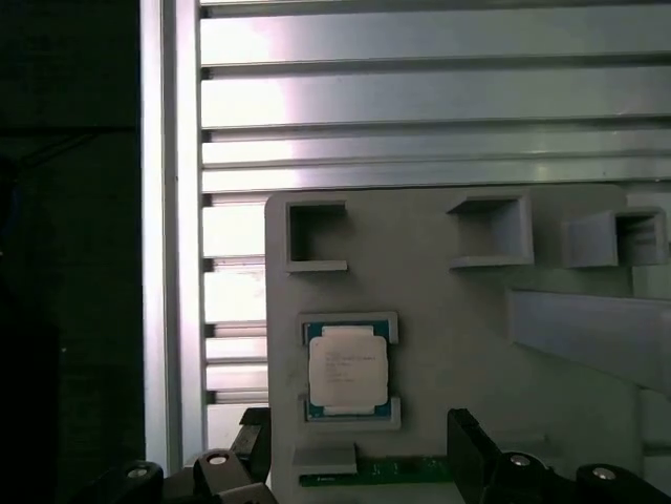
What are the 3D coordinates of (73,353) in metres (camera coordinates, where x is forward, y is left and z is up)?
(1.087, 0.684, -0.256)

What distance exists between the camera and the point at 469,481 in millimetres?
117

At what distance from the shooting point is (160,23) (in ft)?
0.849

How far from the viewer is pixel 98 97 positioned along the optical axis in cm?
112.6

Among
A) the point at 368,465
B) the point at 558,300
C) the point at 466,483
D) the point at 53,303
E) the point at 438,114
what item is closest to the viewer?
the point at 466,483

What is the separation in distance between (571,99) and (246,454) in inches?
10.67

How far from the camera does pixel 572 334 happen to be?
7.07 inches

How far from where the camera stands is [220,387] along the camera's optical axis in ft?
0.824

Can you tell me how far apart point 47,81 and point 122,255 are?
0.529m

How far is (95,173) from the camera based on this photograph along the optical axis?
3.664ft

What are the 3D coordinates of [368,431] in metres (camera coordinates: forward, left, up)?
(0.242, -0.020, -0.102)

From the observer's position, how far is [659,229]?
208mm

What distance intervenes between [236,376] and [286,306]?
54 mm

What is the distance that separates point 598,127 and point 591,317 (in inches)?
5.98

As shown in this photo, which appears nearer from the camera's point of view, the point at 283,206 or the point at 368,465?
the point at 283,206

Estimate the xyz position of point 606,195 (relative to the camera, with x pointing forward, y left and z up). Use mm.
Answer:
(250, -165, 37)

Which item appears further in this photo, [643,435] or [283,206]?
[643,435]

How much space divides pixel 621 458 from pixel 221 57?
34.1cm

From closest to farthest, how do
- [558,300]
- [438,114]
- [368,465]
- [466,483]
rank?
[466,483]
[558,300]
[368,465]
[438,114]

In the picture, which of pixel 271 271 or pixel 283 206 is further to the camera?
pixel 271 271

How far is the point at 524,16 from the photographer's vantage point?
25.9 centimetres

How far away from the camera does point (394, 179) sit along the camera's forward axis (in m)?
0.256

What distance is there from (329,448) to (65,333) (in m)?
1.112
